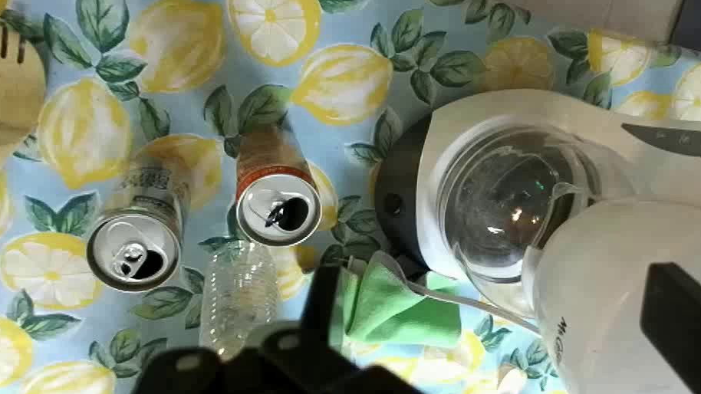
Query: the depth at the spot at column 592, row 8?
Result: 132.6 cm
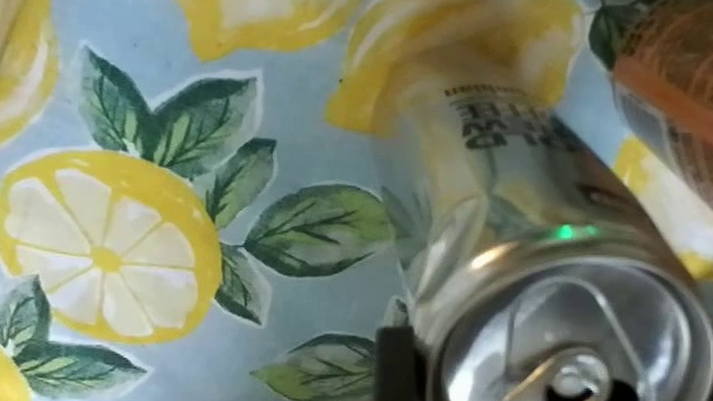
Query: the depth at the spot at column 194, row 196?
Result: 29.1 cm
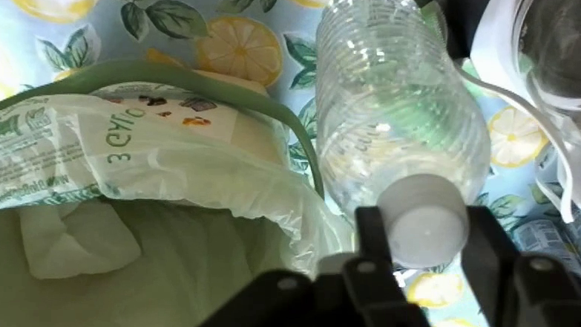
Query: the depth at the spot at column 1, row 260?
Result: 44.4 cm
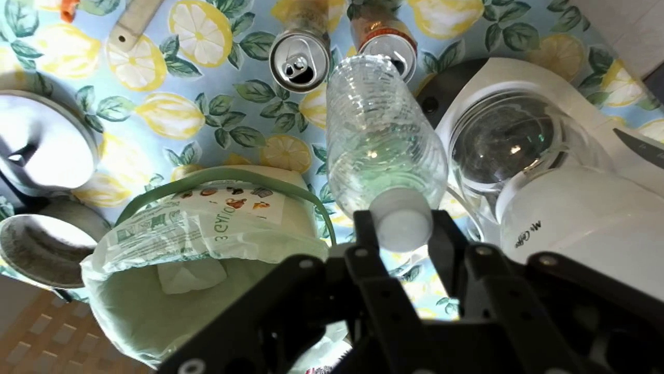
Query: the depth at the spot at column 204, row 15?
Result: 45.9 cm
